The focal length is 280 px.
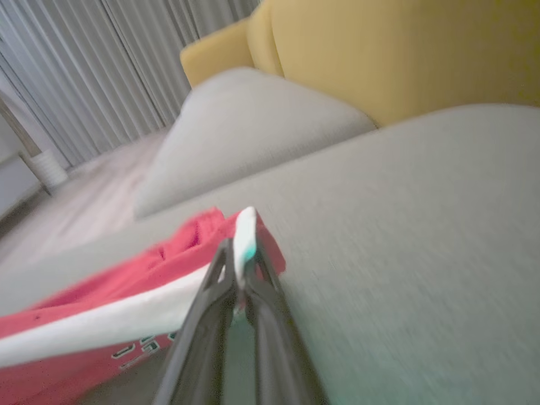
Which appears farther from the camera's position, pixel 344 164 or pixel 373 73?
pixel 373 73

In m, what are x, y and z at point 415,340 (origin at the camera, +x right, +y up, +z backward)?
(0.077, -0.074, -0.150)

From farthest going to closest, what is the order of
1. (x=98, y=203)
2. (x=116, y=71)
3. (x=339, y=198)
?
(x=116, y=71) → (x=98, y=203) → (x=339, y=198)

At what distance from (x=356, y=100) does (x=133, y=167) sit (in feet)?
7.07

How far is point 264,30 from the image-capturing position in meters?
1.50

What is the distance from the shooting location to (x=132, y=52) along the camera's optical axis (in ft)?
10.24

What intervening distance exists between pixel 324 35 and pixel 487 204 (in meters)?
0.69

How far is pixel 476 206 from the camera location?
0.720ft

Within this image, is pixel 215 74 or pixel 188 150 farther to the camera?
pixel 215 74

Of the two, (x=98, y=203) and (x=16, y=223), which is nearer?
(x=98, y=203)

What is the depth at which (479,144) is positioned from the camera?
0.30 metres

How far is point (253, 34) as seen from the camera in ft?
6.15

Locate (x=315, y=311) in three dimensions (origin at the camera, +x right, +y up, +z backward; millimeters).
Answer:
(29, -70, -178)

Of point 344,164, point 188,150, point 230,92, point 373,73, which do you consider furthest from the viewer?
point 230,92

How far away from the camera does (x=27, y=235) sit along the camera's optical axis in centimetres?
177.0

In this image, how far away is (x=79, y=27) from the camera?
2.92 m

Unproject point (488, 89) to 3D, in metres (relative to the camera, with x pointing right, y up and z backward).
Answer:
(0.359, 0.186, -0.501)

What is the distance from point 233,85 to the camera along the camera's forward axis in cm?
137.6

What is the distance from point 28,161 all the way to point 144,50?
1.75 m

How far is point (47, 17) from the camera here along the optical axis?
280.9 centimetres

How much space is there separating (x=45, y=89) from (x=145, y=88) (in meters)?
1.19

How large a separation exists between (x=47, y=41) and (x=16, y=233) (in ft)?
7.62

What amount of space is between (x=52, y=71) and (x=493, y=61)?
4.06 m
